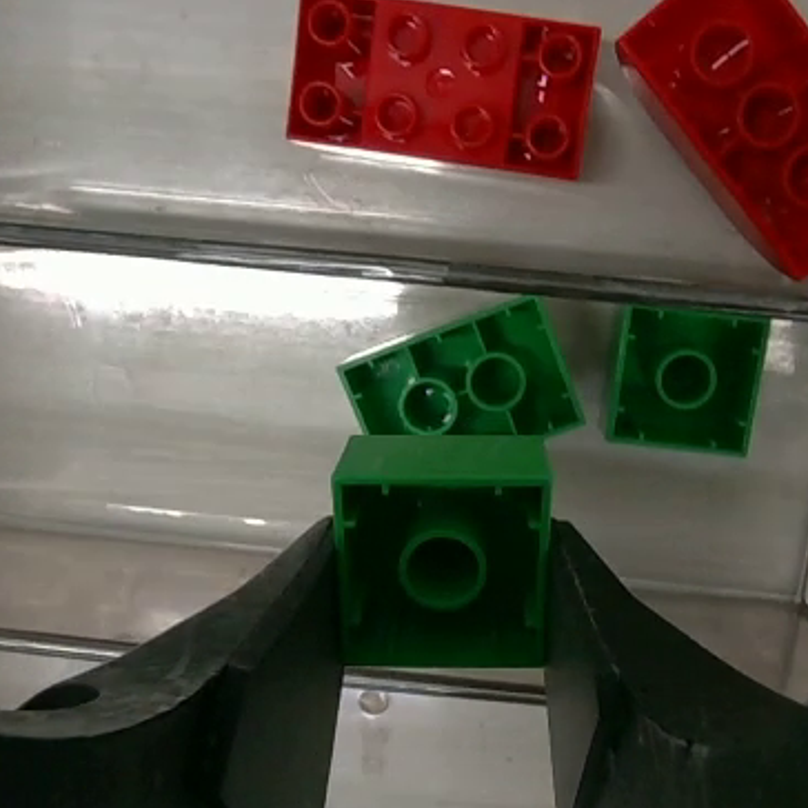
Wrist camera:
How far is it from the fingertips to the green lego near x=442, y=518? 0.015 meters
